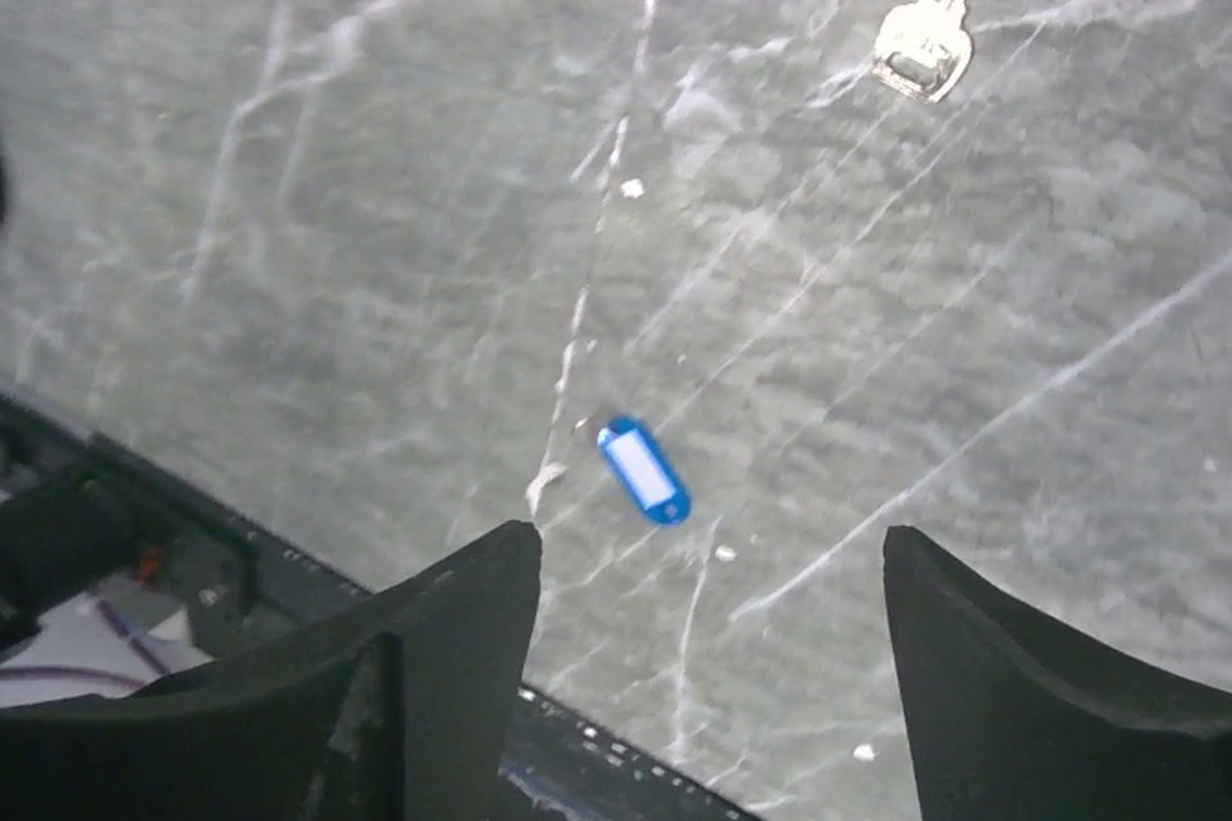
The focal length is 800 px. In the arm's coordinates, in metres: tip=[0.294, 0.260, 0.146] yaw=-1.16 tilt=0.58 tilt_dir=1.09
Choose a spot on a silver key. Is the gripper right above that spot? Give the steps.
Silver key: at (921, 41)
Where the gripper would land: (876, 337)
Error right in the image: about 0.007 m
Error up in the image: about 0.087 m
Image right, in the arm's axes = (cos(yaw), sin(yaw)) = (cos(-1.16), sin(-1.16)) = (0.399, -0.917)
Image up, in the arm's axes = (-sin(yaw), cos(yaw)) = (0.917, 0.399)
Move = error right * image right + error up * image up = 0.007 * (0.399, -0.917) + 0.087 * (0.917, 0.399) = (0.083, 0.028) m
Goal = tip + move = (0.294, 0.260) + (0.083, 0.028) = (0.377, 0.288) m
Distance to move = sqrt(0.083^2 + 0.028^2) = 0.088 m
Lined up (within 0.02 m)? 0.088 >= 0.02, so no
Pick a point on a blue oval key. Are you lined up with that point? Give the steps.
Blue oval key: at (627, 443)
Where the gripper would land: (876, 337)
Error right in the image: about -0.094 m
Error up in the image: about -0.052 m
Image right, in the arm's axes = (cos(yaw), sin(yaw)) = (cos(-1.16), sin(-1.16)) = (0.399, -0.917)
Image up, in the arm's axes = (-sin(yaw), cos(yaw)) = (0.917, 0.399)
Move = error right * image right + error up * image up = -0.094 * (0.399, -0.917) + (-0.052) * (0.917, 0.399) = (-0.085, 0.065) m
Goal = tip + move = (0.294, 0.260) + (-0.085, 0.065) = (0.209, 0.325) m
Distance to move = sqrt((-0.085)^2 + 0.065^2) = 0.107 m
Lined up (within 0.02 m)? 0.107 >= 0.02, so no
